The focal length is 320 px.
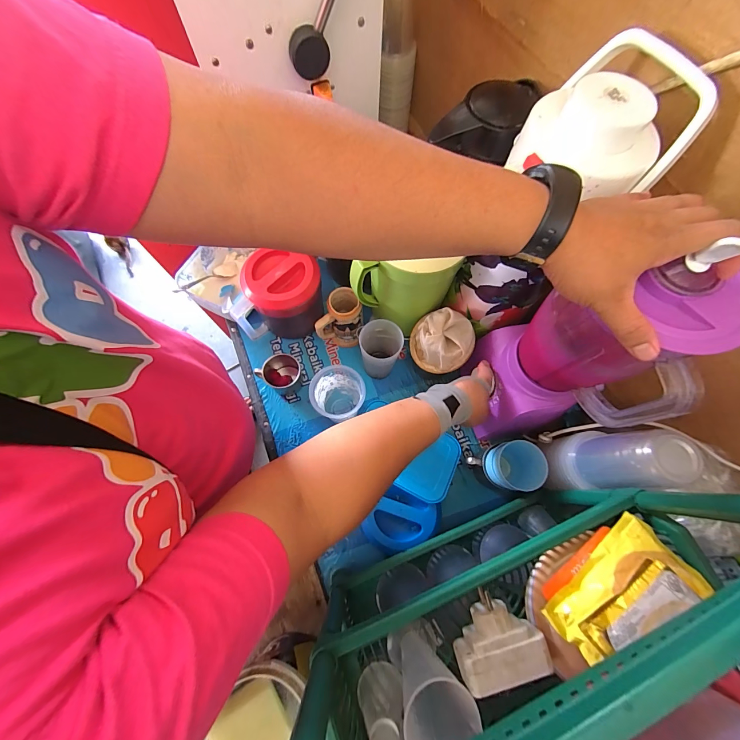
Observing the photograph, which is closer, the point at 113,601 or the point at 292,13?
the point at 113,601

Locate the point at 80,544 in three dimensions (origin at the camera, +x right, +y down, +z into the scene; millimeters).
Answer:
(-140, 84, 156)

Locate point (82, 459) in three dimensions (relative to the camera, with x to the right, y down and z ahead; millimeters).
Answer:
(-158, 49, 177)

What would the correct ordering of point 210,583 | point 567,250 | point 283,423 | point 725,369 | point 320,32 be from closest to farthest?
point 210,583 < point 567,250 < point 725,369 < point 320,32 < point 283,423

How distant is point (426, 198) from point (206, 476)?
337mm

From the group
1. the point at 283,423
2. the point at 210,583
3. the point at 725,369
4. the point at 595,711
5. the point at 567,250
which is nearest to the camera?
the point at 595,711

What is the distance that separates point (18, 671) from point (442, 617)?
41.8cm

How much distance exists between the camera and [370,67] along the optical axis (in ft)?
1.893

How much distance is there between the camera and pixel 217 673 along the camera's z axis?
0.195m

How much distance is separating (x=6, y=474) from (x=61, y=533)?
0.120ft

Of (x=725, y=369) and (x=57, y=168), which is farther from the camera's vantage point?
(x=725, y=369)

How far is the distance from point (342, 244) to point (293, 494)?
0.224m

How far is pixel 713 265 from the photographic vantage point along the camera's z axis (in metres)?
0.255

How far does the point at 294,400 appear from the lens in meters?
0.645

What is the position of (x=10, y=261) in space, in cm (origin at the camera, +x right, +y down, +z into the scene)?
(-18.8, -5.7, 16.8)

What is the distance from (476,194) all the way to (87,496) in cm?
29.4

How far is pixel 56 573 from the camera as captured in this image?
143mm

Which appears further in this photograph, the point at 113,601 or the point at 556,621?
the point at 556,621

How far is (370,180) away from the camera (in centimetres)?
21.0

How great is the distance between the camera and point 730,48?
0.912 ft

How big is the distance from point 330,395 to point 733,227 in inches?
21.24

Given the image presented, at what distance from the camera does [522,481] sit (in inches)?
21.50

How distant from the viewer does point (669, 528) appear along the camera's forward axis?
1.068 ft
